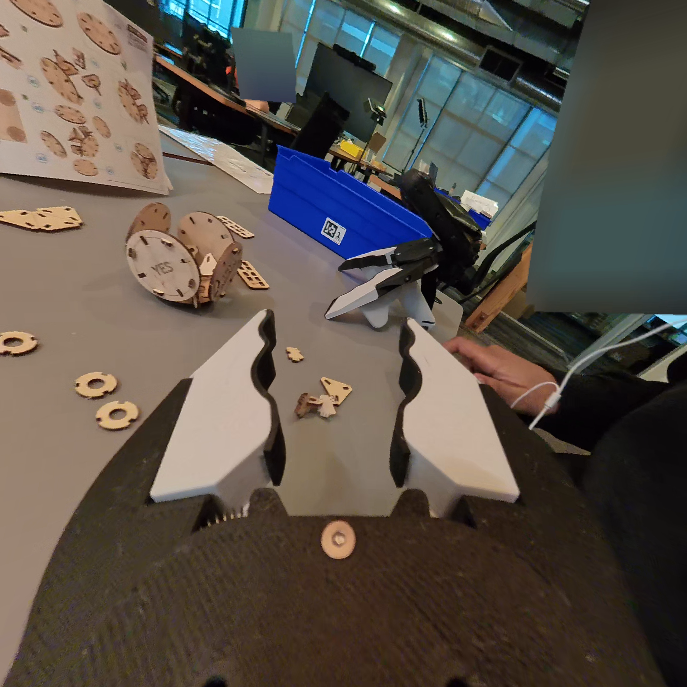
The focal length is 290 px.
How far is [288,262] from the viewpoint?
397 millimetres

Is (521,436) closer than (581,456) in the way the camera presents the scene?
Yes

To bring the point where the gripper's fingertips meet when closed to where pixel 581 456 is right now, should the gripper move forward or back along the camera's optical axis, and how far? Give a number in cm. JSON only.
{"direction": "forward", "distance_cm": 4.2}

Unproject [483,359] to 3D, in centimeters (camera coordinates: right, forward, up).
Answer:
(15.4, 31.7, -1.7)

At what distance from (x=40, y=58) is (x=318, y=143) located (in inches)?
88.68

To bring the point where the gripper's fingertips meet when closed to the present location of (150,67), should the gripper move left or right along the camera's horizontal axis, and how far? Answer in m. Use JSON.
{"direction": "left", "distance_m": 0.223}

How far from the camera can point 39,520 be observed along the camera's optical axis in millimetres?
113

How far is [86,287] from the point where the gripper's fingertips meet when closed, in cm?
19.7

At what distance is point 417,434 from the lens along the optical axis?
74 millimetres

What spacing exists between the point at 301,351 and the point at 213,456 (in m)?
0.20

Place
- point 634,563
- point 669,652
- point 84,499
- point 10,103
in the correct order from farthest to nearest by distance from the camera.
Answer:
point 10,103 > point 634,563 > point 669,652 > point 84,499

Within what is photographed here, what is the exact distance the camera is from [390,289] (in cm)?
32.8

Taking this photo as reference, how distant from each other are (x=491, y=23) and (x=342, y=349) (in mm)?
5812

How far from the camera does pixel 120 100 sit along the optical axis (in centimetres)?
31.1

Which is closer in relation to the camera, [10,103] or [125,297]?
[125,297]

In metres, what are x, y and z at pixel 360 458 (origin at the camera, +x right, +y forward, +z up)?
(0.012, 0.205, -0.082)

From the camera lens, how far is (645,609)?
14.5 centimetres

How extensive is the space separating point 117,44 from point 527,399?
555 mm

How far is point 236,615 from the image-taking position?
0.04 m

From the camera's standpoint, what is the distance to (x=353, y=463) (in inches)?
7.87

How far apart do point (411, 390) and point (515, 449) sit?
1.41 inches

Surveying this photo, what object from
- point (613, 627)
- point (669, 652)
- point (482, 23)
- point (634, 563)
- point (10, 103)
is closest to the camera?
point (613, 627)

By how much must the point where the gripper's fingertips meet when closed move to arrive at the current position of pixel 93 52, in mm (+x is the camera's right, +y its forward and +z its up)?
(-246, 130, 271)

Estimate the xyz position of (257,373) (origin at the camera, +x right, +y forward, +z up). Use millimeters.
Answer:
(-29, 96, -10)

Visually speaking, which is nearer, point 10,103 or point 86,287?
point 86,287

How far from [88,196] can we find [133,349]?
231 millimetres

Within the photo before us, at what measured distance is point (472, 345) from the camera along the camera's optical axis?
363 millimetres
